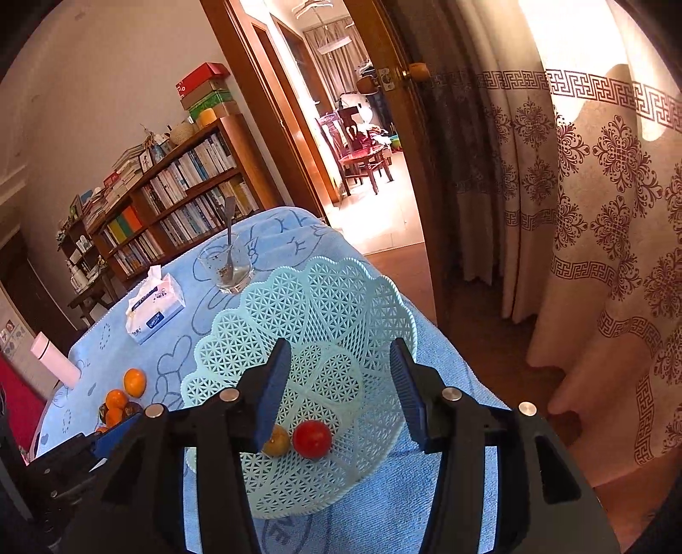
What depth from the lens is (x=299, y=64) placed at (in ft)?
10.48

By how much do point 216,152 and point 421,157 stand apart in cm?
102.5

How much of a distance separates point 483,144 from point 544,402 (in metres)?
0.87

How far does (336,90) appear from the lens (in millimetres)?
3961

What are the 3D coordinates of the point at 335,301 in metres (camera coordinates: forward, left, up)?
(0.237, 0.002, -0.021)

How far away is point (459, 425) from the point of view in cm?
6.1

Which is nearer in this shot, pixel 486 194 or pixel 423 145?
pixel 423 145

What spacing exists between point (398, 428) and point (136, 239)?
2.05m

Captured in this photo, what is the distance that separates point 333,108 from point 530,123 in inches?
165.30

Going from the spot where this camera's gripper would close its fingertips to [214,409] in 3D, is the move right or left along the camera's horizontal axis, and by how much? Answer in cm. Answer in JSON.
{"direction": "left", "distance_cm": 4.0}

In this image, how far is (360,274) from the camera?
0.677 feet

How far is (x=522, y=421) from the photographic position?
0.06 meters

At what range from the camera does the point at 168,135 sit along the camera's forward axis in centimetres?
103.8

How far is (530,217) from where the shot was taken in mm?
579

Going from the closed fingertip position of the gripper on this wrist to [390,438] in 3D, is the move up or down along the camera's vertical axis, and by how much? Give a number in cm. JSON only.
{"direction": "down", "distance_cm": 4.2}

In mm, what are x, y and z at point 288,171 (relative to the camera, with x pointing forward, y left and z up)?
(1311, 265, 579)

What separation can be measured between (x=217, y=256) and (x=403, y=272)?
1.28m

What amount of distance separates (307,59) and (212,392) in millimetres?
4833

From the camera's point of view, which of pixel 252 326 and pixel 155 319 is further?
pixel 155 319

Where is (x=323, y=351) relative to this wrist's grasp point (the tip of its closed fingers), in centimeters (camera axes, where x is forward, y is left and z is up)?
(10.2, 1.4, -2.9)

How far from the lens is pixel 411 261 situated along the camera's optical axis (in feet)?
5.08

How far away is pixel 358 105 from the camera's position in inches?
96.65

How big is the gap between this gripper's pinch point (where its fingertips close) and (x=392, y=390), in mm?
57

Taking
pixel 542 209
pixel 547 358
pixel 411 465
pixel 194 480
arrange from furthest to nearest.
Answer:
pixel 547 358 > pixel 542 209 > pixel 194 480 > pixel 411 465

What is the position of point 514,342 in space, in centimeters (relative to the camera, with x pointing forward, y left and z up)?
(78.9, -65.2, -23.4)

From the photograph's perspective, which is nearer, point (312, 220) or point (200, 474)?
point (200, 474)

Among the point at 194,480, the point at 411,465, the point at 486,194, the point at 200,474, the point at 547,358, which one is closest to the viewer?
the point at 200,474
